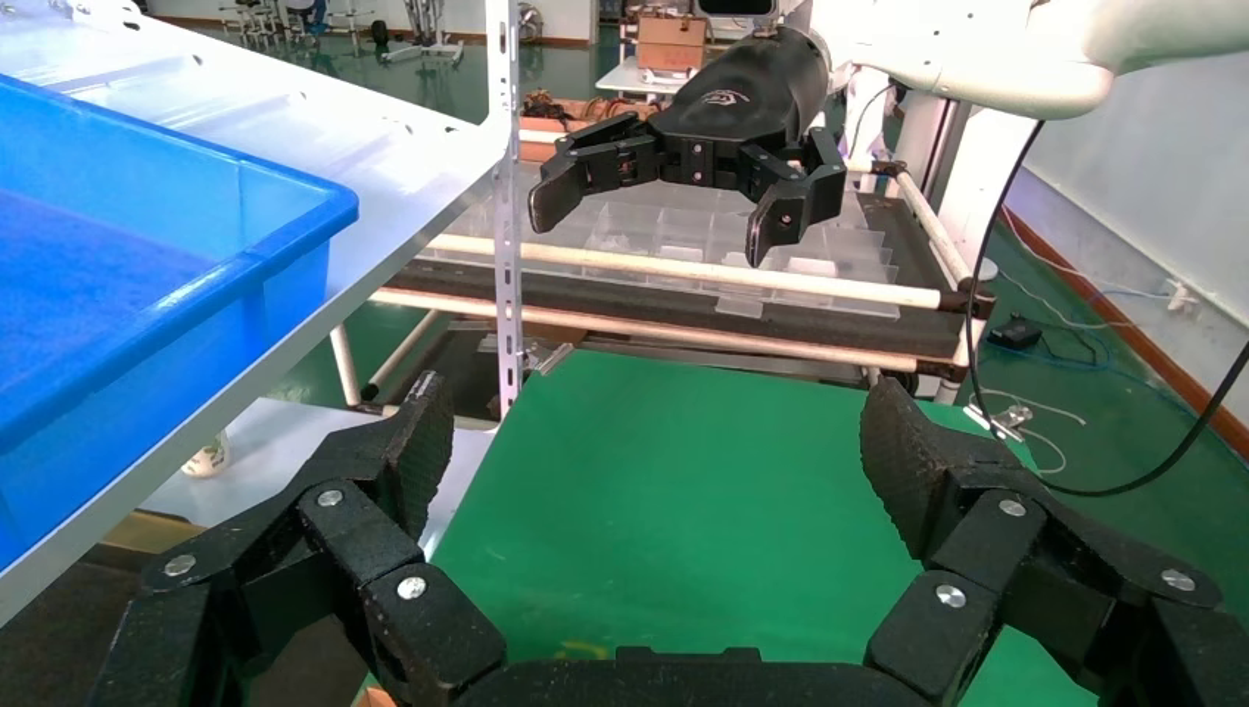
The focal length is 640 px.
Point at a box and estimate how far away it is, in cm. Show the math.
Pixel: (669, 36)
Edges: (638, 44), (704, 44)
Span in pixels = 704 - 638 = 66 px
True span ≈ 34.1 cm
Distance = focal length · true span / span in pixels = 640 · 34.1 / 66 = 330.7 cm
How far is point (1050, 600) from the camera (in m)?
0.102
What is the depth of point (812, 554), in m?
0.576
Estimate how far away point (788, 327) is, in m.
0.983
